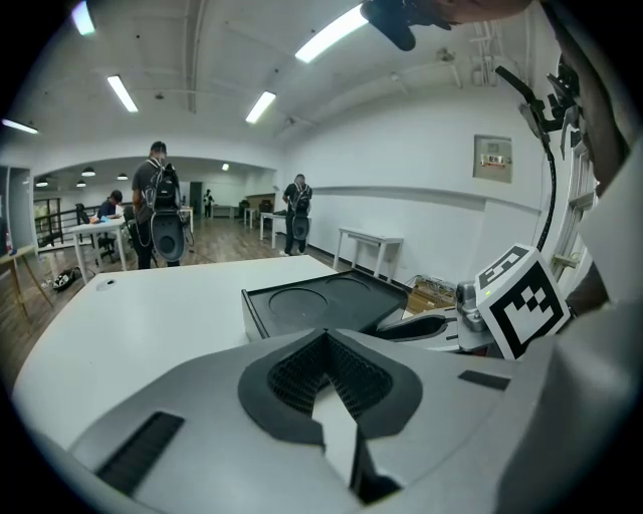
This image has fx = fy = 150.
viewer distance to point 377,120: 6.4 ft
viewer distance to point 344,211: 9.2 ft
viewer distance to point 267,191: 16.1 ft
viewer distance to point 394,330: 0.6 ft
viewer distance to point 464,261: 4.8 ft
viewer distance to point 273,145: 12.5 ft
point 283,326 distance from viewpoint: 0.5 ft
